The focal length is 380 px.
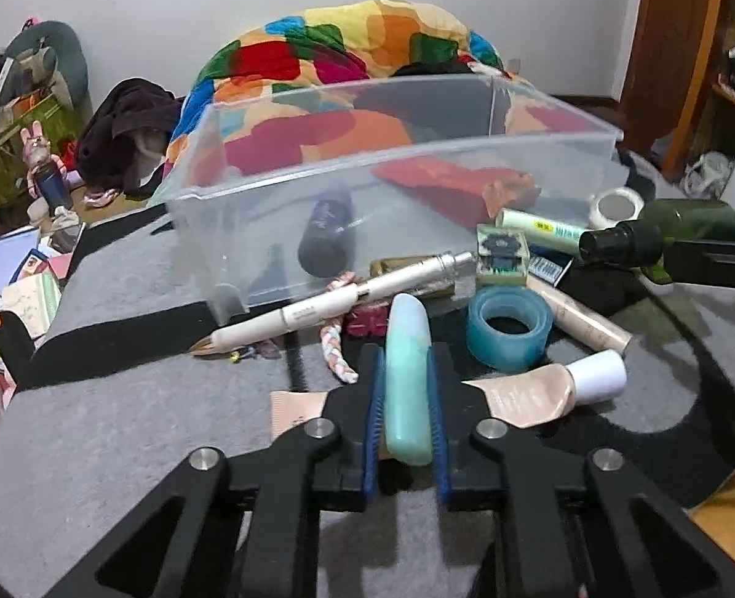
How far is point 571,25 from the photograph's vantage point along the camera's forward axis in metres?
1.510

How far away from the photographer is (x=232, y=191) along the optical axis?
14.6 centimetres

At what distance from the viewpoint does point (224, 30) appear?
127.9cm

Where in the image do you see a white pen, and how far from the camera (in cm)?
(340, 303), 17.1 cm

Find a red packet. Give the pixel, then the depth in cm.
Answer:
[444,177], 17.5 cm

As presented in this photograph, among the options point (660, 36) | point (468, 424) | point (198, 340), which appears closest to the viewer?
point (468, 424)

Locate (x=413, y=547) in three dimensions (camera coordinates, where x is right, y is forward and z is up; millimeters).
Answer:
(13, 108, -85)

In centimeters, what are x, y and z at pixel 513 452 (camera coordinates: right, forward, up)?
(3.0, 7.1, -3.3)

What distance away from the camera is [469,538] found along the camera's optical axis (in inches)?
4.25

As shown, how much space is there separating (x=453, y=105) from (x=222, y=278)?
255 mm

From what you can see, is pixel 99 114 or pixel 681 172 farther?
pixel 681 172

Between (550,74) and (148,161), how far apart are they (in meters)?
2.152

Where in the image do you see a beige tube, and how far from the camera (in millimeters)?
(543,387), 134 millimeters

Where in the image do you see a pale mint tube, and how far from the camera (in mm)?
(408, 374), 115 mm

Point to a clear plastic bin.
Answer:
(383,153)

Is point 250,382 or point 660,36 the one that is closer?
point 250,382

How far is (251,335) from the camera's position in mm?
172

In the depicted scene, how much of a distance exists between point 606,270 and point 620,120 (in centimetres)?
241.3

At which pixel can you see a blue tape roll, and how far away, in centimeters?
(509, 322), 17.6 centimeters

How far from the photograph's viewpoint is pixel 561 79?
1800 millimetres

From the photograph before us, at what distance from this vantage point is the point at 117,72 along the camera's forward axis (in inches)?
48.63

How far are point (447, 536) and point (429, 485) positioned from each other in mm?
21

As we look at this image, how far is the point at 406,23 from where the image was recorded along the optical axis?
0.747 meters
